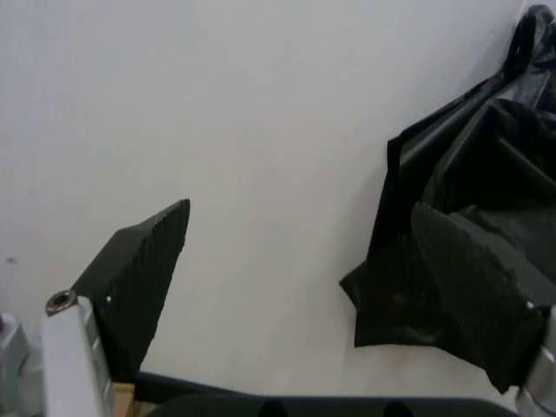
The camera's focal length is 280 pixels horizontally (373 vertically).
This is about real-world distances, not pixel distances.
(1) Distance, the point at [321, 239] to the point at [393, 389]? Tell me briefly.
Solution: About 27.6 cm, straight-line.
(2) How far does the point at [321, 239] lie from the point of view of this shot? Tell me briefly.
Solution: Its depth is about 45.5 cm.
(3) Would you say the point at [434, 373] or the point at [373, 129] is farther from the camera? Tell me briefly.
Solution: The point at [434, 373], it's more distant.
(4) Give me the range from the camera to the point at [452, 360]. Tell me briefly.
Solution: Roughly 51.2 cm from the viewpoint.
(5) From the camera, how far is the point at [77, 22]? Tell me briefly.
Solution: It's about 37.3 cm away.
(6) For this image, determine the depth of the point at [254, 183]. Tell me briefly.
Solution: Maybe 43.2 cm.
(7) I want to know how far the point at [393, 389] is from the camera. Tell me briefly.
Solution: Depth: 53.1 cm.
